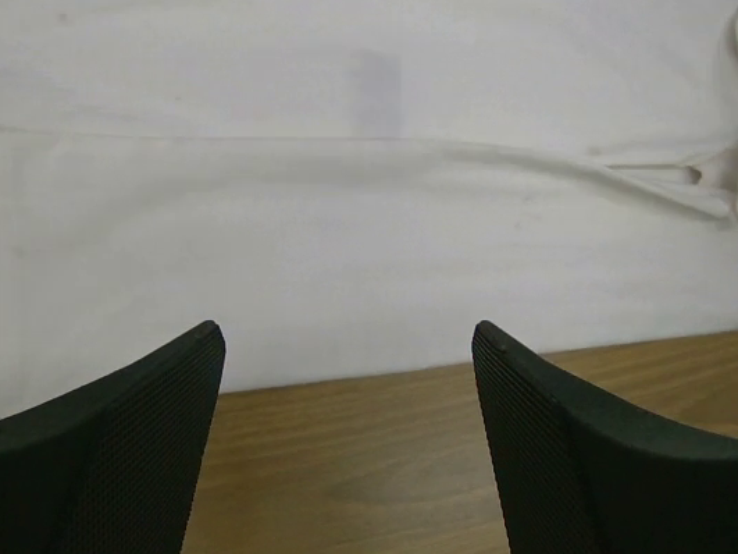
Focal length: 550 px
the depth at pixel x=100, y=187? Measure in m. 0.248 metres.
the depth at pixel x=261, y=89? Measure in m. 0.273 metres.
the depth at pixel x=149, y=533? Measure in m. 0.102 metres.
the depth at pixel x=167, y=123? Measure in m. 0.259 metres.
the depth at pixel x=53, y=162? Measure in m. 0.244 metres.
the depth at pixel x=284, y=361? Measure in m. 0.264 metres.
